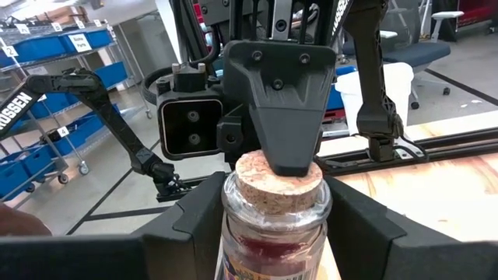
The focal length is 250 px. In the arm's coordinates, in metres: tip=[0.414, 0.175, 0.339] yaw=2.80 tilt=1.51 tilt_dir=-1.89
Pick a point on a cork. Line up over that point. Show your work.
Cork: pixel (260, 183)
Going straight down, the gripper lands at: (274, 184)
Offset right in the image ≈ -0.001 m
Offset up in the image ≈ -0.023 m
Image right, in the arm's axes = (cos(yaw), sin(yaw)) = (cos(2.80), sin(2.80)) = (-0.942, 0.335)
Image up, in the arm's axes = (-sin(yaw), cos(yaw)) = (-0.335, -0.942)
Move = offset right × image right + offset up × image up = -0.001 × (-0.942, 0.335) + (-0.023) × (-0.335, -0.942) = (0.009, 0.021) m
New position = tip + move = (0.414, 0.175) + (0.009, 0.021) = (0.423, 0.196) m
Distance to move = √(0.009² + 0.021²) = 0.023 m
Already lined up (within 0.02 m)? 0.023 ≥ 0.02, so no
